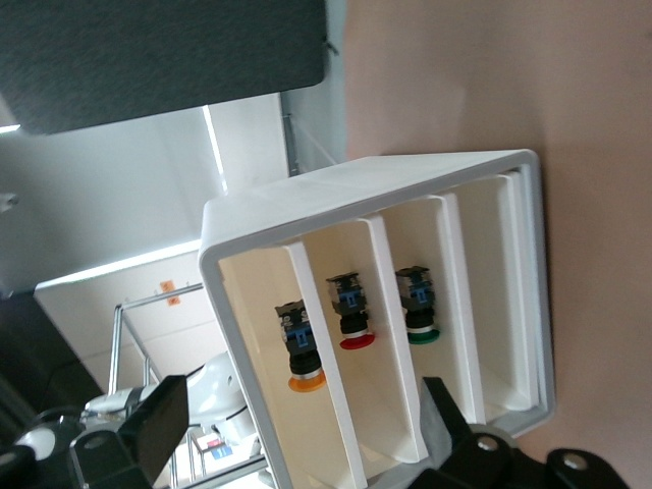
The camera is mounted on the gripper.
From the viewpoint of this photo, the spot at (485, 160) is 32.4 centimetres away.
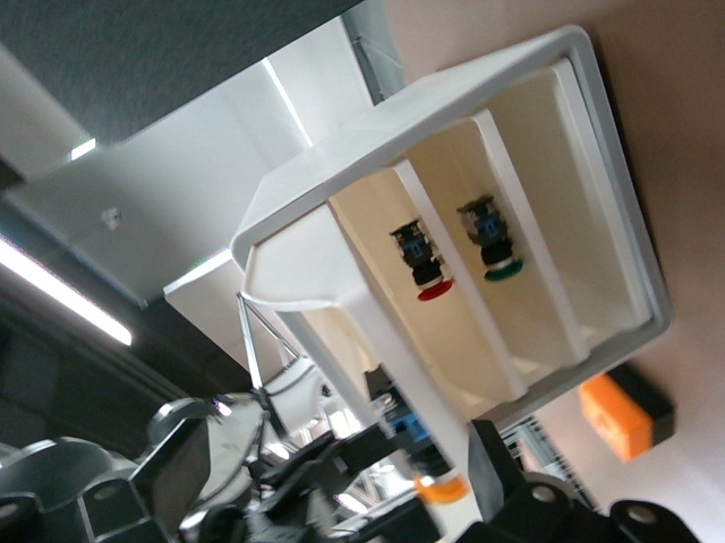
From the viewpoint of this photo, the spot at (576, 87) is 31.5 centimetres away.
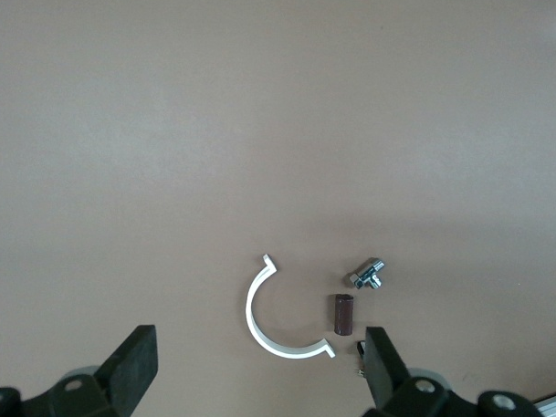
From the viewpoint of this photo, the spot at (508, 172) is 57.9 centimetres away.
